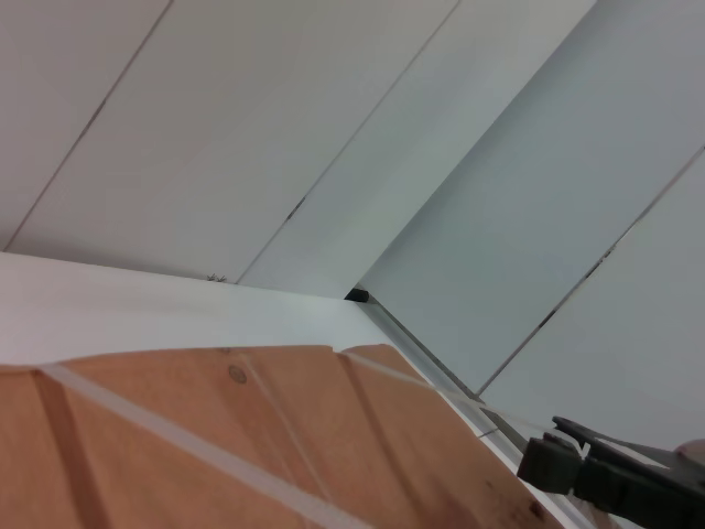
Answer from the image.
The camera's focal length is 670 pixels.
Operator: The spot at pixel column 377, row 305 vs the spot at pixel column 577, row 385: how much deeper into the scene is the first?
Robot: Approx. 0.28 metres.
Operator: Let me check the distance from the spot at pixel column 79, row 349 to the spot at pixel column 629, row 106.
Robot: Approx. 1.10 metres.
Operator: So how far away from us is the spot at pixel column 72, row 139 in this picture?
Robot: Approx. 0.72 metres.
Operator: Measure how far the spot at pixel column 20, row 234 and the spot at pixel column 629, row 207 are from each other.
Robot: Approx. 1.04 metres.
Operator: Tell me the distance from the viewpoint to the spot at pixel column 79, row 349.
Robot: Approx. 0.69 metres.
Operator: How far back from the lens is the spot at pixel column 629, row 106?
Robot: Approx. 1.31 metres.
Operator: What's the depth to the spot at pixel column 20, row 234?
Robot: Approx. 0.76 metres.
